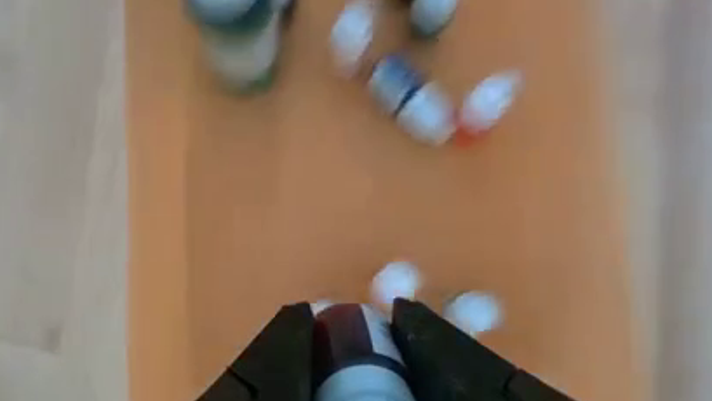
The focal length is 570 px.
Input: I want the one farther from the camera, point [585, 77] or point [89, 382]. Use a full sentence.
Output: Of point [585, 77] and point [89, 382], the one with the larger depth is point [585, 77].
Input: distance camera point [204, 194]
(in cm) Use a full sentence.
Output: In this image, the depth of point [204, 194] is roughly 27.2 cm.
Input: Tell me how far into the scene point [568, 323] sits, measured from the camera. (in cm) Use a full sentence.
Output: Point [568, 323] sits 28.0 cm from the camera.
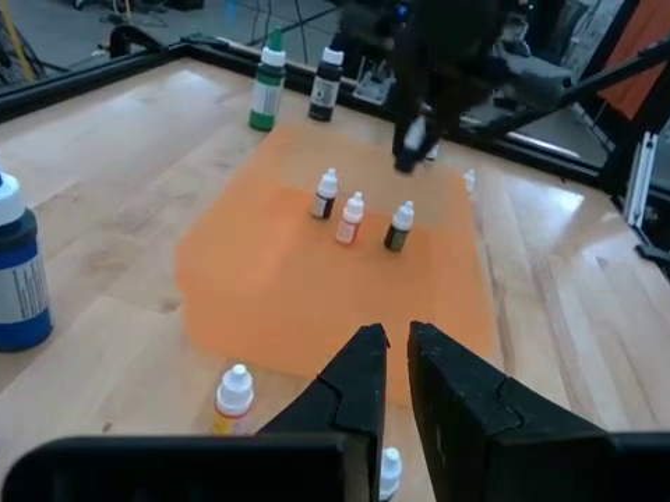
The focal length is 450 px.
Input: I want the one farther from the camera, point [184, 366] or point [55, 130]. Use a full sentence.
Output: Of point [184, 366] and point [55, 130], the one with the larger depth is point [55, 130].
Input: distance camera point [265, 169]
(in cm) Use a full sentence.
Output: In this image, the depth of point [265, 169] is roughly 49.8 cm.
Input: Tell me how far into the scene point [70, 50] sits, measured from the camera. (in cm) Use a full sentence.
Output: Point [70, 50] sits 300.2 cm from the camera.
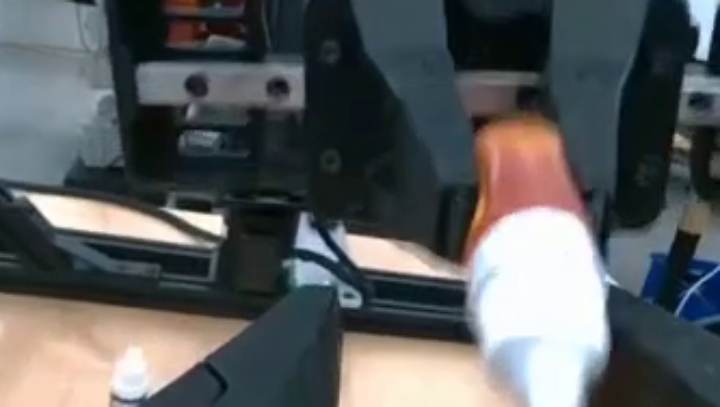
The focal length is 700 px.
Input: I want the one farther from the camera, point [72, 230] or point [567, 44]. Use a full sentence.
Output: Of point [72, 230] and point [567, 44], the one with the larger depth is point [72, 230].
Input: distance camera point [44, 113]
(in cm) Use a full sentence.
Output: In this image, the depth of point [44, 113] is roughly 315.3 cm.
Input: Tell me how far into the scene point [130, 79] sits, measured from the camera. (in cm) Use a full sentence.
Output: Point [130, 79] sits 17.7 cm from the camera.
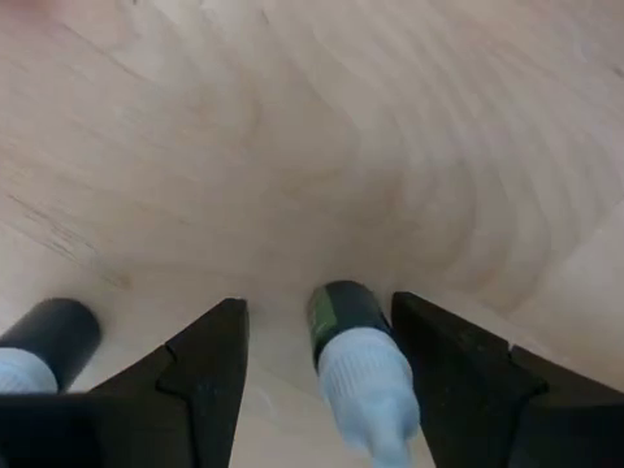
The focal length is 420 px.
Input: distance camera point [65, 148]
(in cm) Use a full sentence.
Output: In this image, the depth of point [65, 148] is roughly 9.1 cm.
Input: Tell me how far into the scene point [589, 261] sits, measured from the camera. (in cm) Use a full sentence.
Output: Point [589, 261] sits 11.0 cm from the camera.
